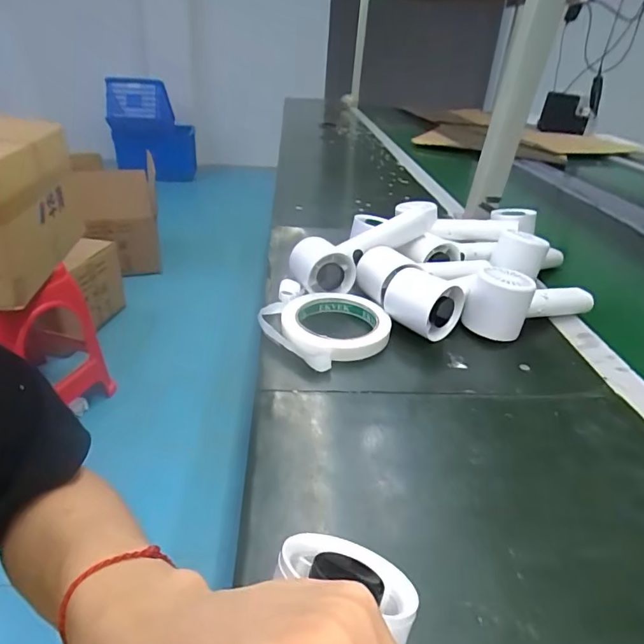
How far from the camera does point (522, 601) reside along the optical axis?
248mm

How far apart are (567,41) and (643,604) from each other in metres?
1.981

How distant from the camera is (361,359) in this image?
41.8cm

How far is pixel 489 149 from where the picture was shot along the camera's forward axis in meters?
0.706

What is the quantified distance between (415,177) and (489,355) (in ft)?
1.941

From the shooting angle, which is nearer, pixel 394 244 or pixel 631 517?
pixel 631 517

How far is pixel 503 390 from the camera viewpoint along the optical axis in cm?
39.8

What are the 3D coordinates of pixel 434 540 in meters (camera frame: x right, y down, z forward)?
(0.065, 0.126, 0.272)

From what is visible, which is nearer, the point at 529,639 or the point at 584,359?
the point at 529,639

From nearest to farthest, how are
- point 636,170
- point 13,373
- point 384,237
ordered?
point 13,373
point 384,237
point 636,170

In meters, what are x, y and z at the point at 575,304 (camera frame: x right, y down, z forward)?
(0.268, -0.018, 0.499)

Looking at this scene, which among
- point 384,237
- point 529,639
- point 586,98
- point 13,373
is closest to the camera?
point 529,639

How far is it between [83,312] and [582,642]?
1299 millimetres

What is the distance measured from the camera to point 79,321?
4.012ft

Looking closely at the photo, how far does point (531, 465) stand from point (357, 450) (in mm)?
118

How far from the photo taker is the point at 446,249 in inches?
20.92

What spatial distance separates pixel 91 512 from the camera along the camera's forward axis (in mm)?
253

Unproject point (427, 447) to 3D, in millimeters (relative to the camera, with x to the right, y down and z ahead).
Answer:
(74, 88, 331)

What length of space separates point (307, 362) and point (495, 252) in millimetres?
307

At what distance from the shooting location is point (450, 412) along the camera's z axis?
1.199ft

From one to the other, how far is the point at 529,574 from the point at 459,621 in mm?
54

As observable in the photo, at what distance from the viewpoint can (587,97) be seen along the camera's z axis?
1.754 metres

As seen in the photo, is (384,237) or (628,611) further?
(384,237)
